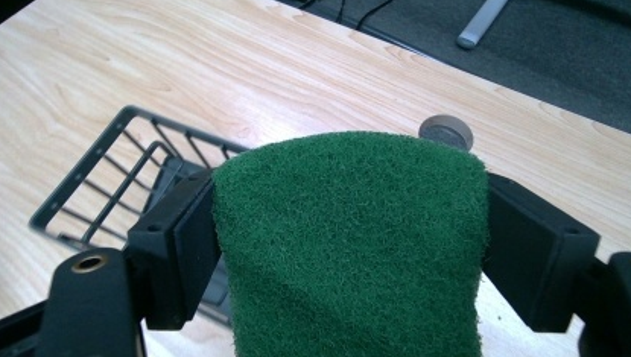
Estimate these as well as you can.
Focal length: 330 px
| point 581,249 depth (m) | 0.065 |
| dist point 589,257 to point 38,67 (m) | 0.513 |
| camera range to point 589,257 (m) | 0.065 |
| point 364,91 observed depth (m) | 0.340 |
